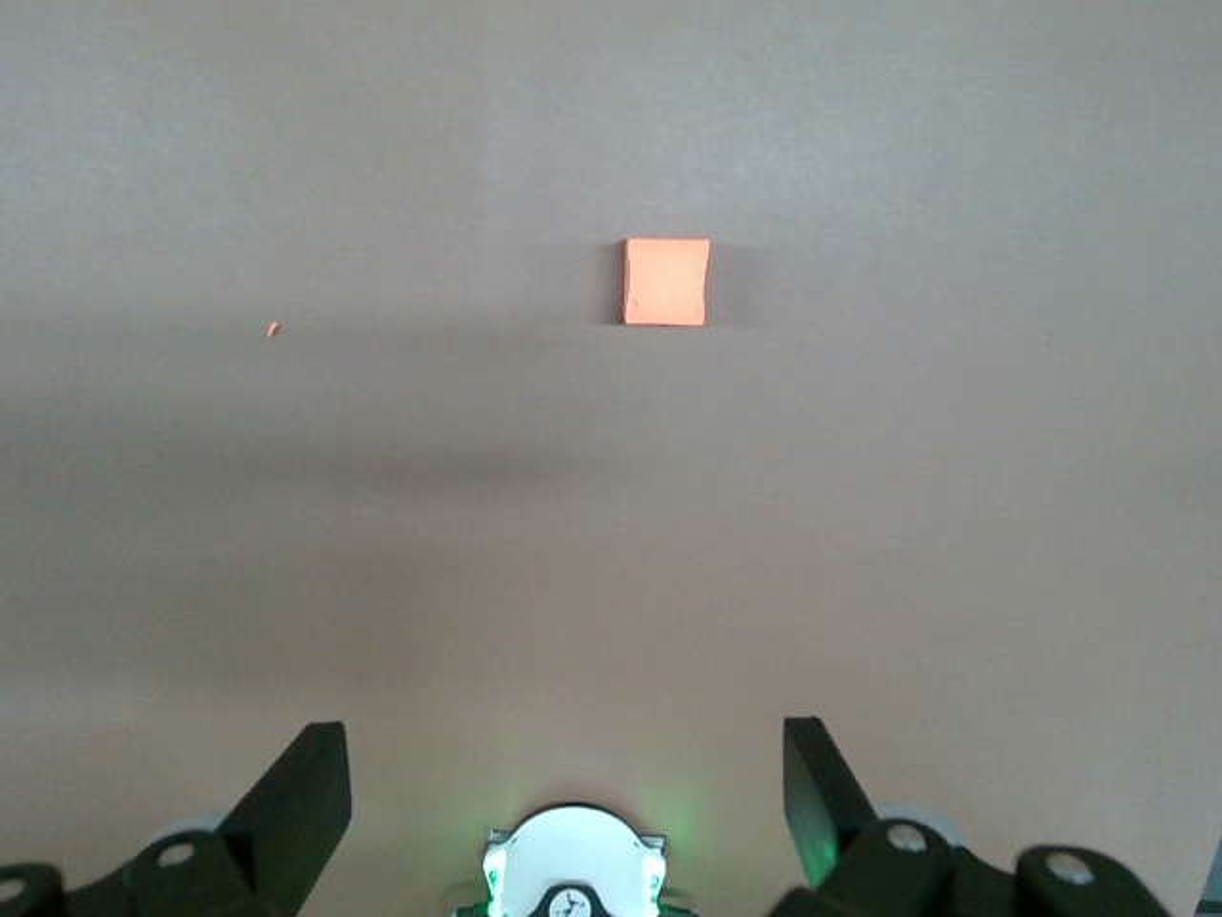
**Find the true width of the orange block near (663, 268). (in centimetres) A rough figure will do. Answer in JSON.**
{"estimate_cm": 6}

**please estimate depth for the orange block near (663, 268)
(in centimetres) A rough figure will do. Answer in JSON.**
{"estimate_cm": 57}

